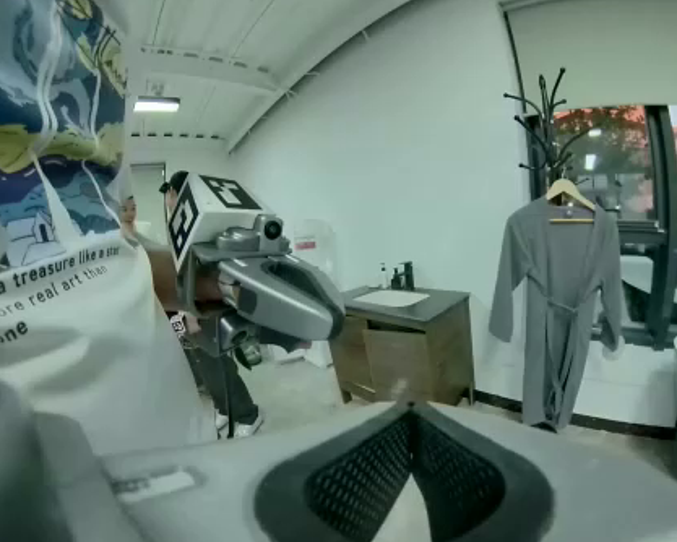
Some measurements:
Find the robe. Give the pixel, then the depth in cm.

(552, 297), 67cm

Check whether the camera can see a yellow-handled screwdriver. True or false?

False.

